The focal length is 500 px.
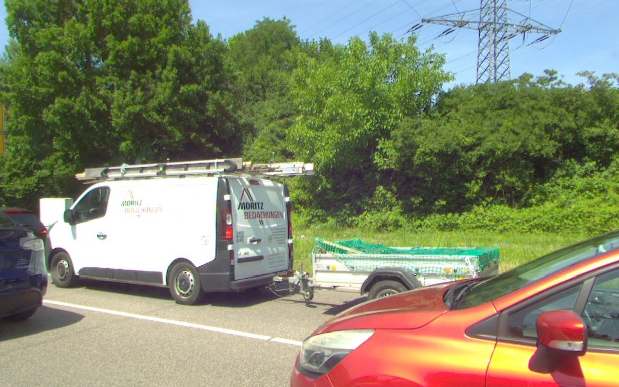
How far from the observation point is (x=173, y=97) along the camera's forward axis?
22830 millimetres

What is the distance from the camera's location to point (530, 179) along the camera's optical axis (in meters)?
17.4

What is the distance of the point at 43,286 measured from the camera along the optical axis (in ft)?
19.6

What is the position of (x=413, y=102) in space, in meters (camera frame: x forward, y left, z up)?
(18.35, -3.82, 3.23)

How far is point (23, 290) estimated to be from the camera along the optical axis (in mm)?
5588

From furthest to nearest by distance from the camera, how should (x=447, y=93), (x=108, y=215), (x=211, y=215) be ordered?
(x=447, y=93)
(x=108, y=215)
(x=211, y=215)

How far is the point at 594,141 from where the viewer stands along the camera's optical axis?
18657mm

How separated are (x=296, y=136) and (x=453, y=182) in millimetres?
6262

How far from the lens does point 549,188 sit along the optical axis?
17.8 metres

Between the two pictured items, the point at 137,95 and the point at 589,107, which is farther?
the point at 137,95

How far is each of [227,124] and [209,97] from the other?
5.41 feet

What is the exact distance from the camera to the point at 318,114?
2031cm

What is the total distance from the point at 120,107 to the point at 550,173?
59.7 feet

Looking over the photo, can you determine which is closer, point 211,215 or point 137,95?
point 211,215

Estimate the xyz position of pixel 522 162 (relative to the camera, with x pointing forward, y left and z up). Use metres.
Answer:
(17.73, -7.56, 1.05)

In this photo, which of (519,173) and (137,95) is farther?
(137,95)

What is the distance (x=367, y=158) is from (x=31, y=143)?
1965 cm

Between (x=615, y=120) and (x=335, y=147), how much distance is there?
10.0 meters

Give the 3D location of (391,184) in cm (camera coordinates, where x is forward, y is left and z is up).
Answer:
(1941, -320, 32)

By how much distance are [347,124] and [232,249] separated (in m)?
11.9

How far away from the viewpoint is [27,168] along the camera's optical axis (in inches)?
1186

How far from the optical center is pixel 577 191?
1719 cm

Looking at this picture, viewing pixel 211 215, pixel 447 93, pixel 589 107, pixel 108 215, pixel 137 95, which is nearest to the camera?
pixel 211 215
